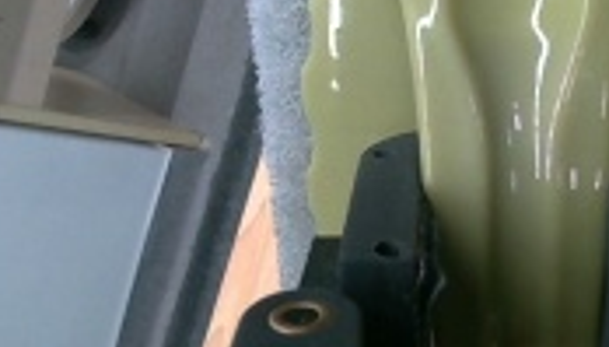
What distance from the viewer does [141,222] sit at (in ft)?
4.887

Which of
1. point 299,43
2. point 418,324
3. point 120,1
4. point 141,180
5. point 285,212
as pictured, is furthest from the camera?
point 120,1

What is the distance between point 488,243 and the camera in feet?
0.277

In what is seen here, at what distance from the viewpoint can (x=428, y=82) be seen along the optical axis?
8.4 centimetres

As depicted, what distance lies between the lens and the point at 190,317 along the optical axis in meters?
1.540

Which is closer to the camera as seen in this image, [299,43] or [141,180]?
[299,43]

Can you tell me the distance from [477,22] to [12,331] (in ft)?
4.685

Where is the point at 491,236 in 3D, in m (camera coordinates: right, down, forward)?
(0.021, 0.007, 0.085)

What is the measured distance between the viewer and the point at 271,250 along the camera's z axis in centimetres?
45.5

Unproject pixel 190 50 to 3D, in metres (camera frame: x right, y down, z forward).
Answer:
(-0.223, -0.251, 1.593)

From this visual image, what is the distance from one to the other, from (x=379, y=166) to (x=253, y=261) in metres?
0.381

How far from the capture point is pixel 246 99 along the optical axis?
1.457 meters

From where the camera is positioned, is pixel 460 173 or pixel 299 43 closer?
pixel 460 173

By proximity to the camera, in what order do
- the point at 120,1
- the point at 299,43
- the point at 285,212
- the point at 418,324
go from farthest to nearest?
the point at 120,1 → the point at 285,212 → the point at 299,43 → the point at 418,324

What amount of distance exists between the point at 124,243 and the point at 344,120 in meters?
1.416

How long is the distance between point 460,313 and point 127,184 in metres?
1.402

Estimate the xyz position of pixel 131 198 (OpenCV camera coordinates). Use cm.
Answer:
(-30.9, 4.4, 146.0)

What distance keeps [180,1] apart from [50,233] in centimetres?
55.9

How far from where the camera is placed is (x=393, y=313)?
75 mm

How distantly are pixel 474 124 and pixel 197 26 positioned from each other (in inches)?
60.81

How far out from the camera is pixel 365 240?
78mm

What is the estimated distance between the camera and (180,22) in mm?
1632
